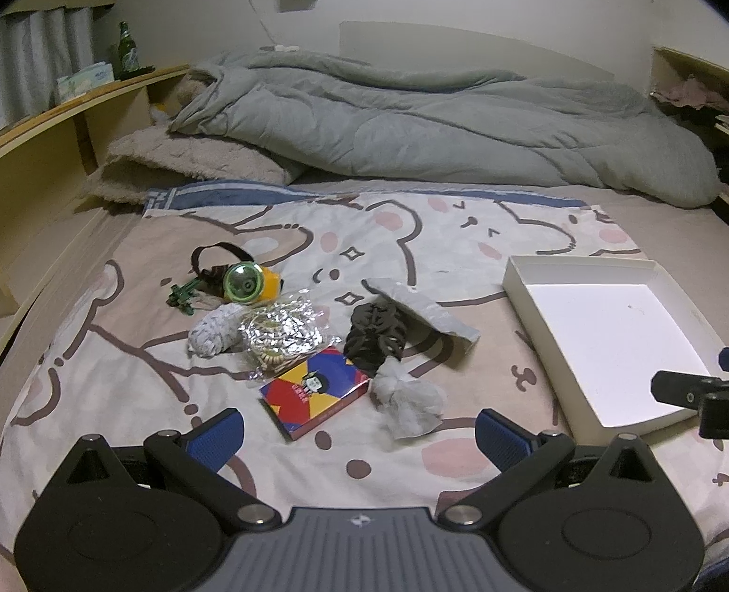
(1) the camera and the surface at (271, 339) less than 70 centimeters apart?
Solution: Yes.
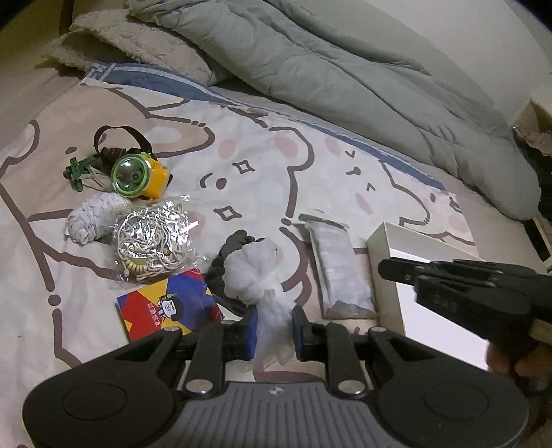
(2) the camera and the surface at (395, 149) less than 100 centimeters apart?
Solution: Yes.
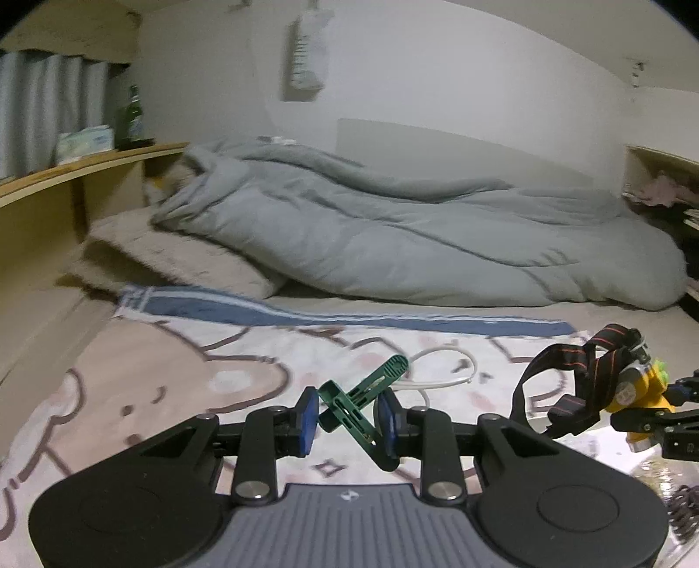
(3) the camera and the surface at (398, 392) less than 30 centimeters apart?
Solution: No.
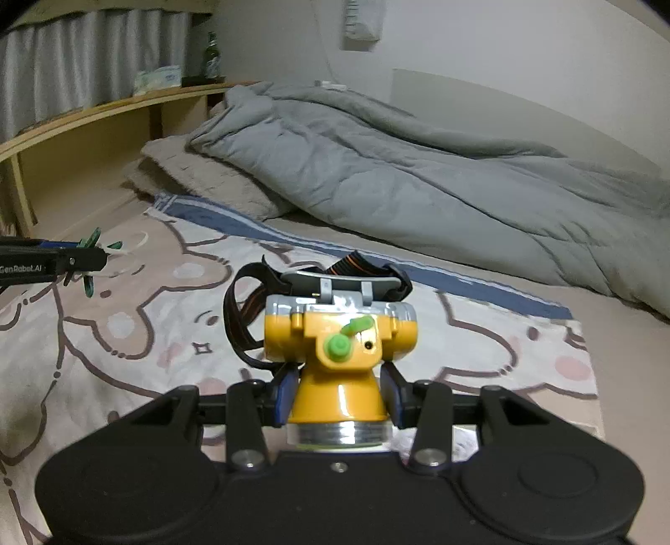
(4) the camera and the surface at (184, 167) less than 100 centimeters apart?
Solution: Yes.
